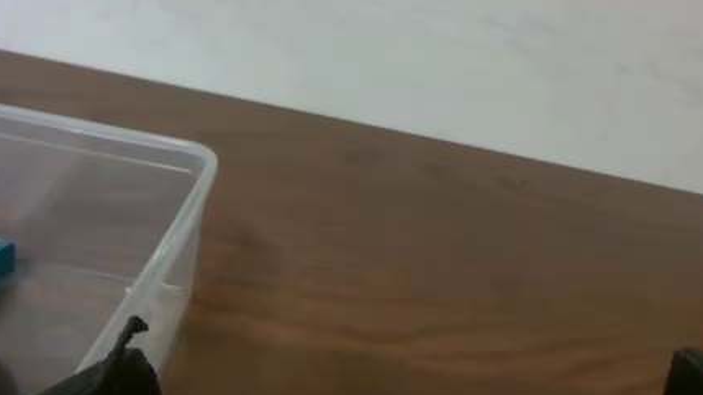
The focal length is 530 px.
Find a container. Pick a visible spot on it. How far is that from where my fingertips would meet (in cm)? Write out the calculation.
Where the fingertips would meet: at (405, 393), depth ≈ 9.5 cm
Container: at (81, 189), depth ≈ 29.9 cm
Forward = object depth - fingertip depth = 29.9 - 9.5 = 20.4 cm
Right of the fingertips ≈ -18.4 cm
Down from the fingertips ≈ -4.0 cm
Distance = √(forward² + right² + down²) = √(20.4² + (-18.4)² + (-4.0)²) = 27.8 cm
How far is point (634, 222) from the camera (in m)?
0.566
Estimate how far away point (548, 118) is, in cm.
61.7
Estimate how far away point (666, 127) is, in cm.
62.5
